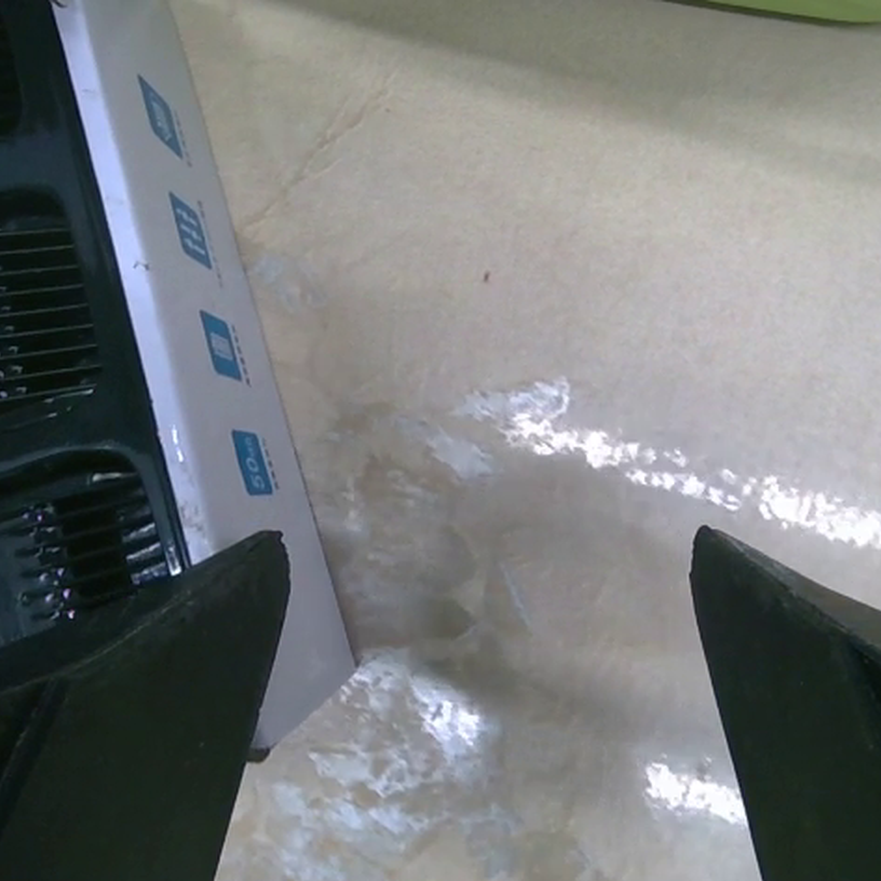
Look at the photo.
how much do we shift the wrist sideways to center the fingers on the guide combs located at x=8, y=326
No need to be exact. From here, 10 centimeters left.
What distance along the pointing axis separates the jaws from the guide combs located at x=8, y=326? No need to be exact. Looks like 4 centimeters.
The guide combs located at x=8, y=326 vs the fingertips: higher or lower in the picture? The guide combs located at x=8, y=326 is higher in the picture.
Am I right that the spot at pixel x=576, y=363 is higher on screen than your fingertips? Yes.
